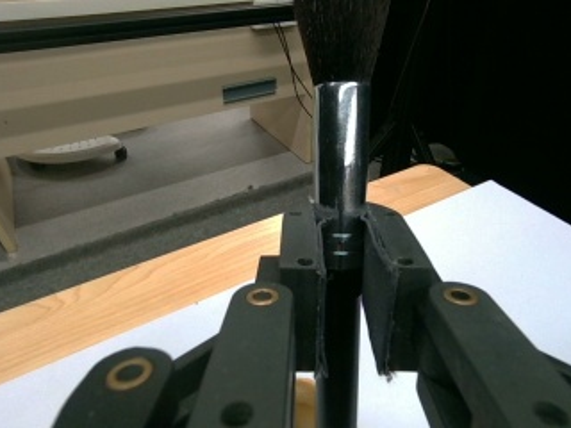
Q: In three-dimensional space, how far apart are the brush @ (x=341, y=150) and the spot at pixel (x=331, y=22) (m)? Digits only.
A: 0.028
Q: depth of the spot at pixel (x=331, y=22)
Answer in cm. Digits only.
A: 8.2
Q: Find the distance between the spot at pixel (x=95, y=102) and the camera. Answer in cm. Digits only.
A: 121.7
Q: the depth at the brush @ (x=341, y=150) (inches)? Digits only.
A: 3.2
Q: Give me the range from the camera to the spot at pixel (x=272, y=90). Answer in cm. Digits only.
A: 151.9
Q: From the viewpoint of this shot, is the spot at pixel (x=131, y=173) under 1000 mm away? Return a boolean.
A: False
